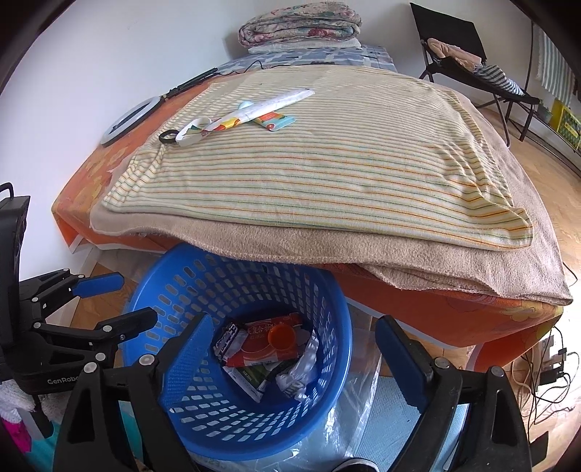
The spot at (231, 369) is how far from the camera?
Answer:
363 millimeters or so.
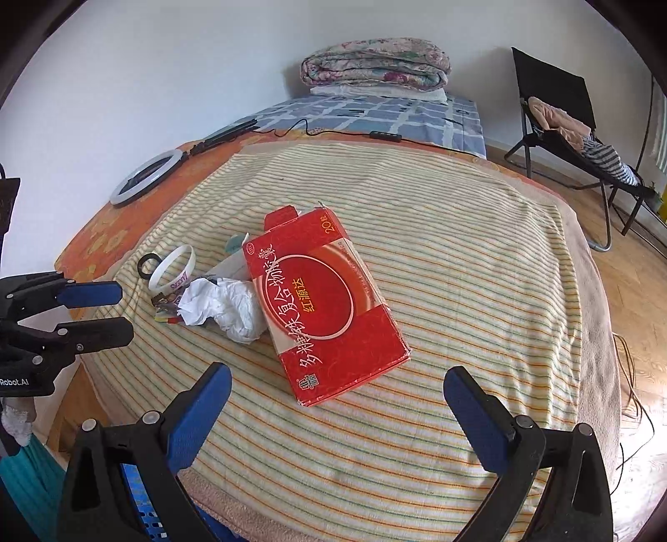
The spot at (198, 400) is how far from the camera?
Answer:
77 millimeters or so.
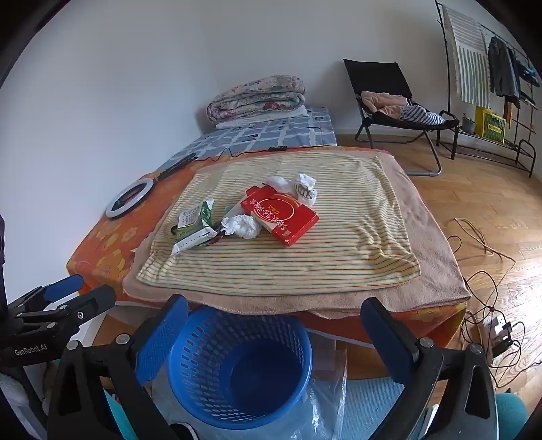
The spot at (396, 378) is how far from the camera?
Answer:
61 millimeters or so.
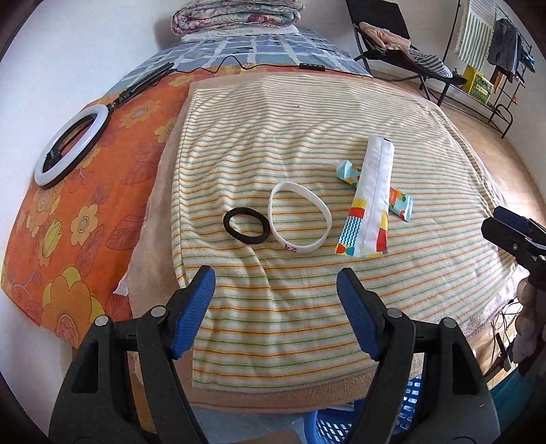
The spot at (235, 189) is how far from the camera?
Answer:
211 millimeters or so.
